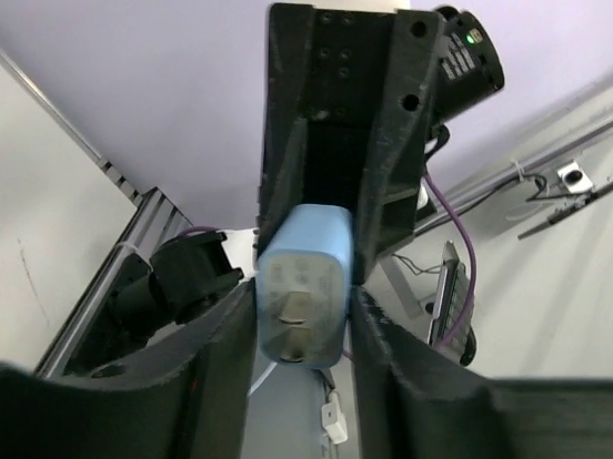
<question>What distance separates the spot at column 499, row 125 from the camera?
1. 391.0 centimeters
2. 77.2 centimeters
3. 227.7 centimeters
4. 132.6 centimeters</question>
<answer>2. 77.2 centimeters</answer>
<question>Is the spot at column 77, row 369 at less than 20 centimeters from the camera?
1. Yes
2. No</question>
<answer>2. No</answer>
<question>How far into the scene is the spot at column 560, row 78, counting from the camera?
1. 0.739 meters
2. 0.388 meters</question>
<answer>1. 0.739 meters</answer>
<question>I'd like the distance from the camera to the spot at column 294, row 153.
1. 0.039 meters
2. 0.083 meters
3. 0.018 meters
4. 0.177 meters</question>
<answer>4. 0.177 meters</answer>
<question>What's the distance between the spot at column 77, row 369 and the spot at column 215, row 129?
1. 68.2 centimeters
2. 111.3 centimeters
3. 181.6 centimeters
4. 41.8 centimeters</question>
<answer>4. 41.8 centimeters</answer>
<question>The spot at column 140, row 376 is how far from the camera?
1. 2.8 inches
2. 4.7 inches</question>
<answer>1. 2.8 inches</answer>
